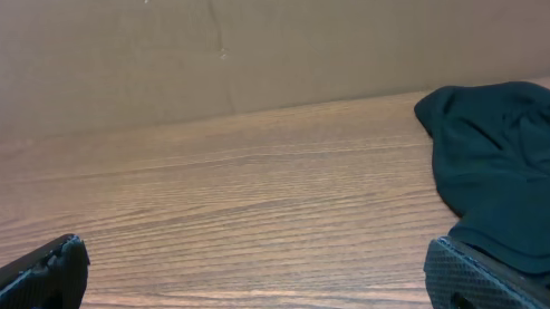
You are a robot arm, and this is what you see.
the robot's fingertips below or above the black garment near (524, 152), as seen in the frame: Below.
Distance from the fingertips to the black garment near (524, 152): 40.6cm.
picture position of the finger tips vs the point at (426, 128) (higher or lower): Lower.
